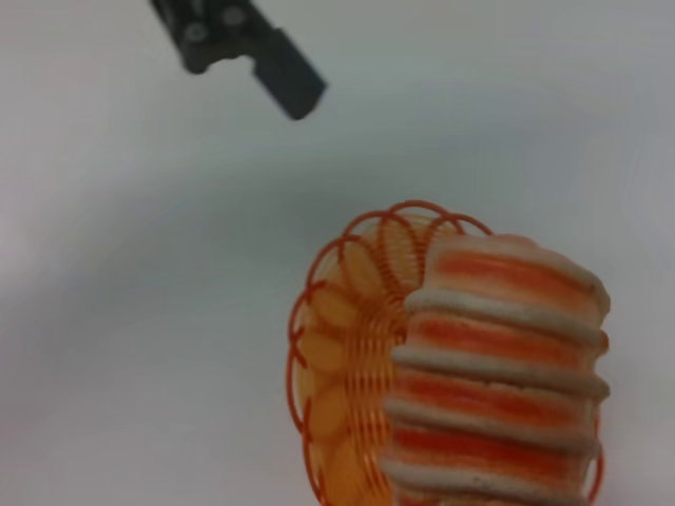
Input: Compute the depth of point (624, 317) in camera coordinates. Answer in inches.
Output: Approx. 13.7 in.
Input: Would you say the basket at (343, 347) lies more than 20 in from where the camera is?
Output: No.
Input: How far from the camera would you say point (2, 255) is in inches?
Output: Approx. 13.8 in.
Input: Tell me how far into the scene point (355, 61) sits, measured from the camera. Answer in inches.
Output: Approx. 16.1 in.
